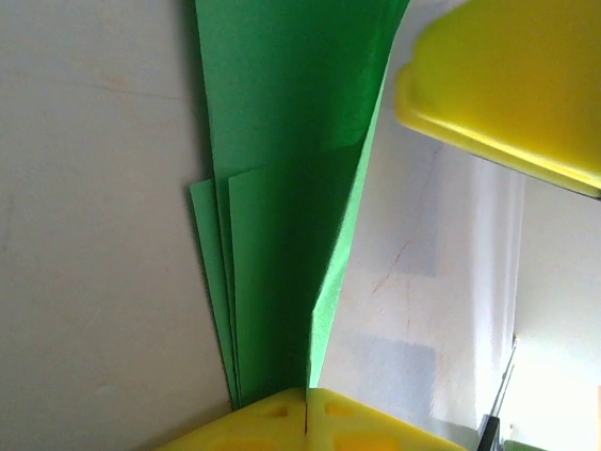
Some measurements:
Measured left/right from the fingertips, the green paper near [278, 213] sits 0.006m to the left.
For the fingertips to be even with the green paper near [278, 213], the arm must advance 0.012m.
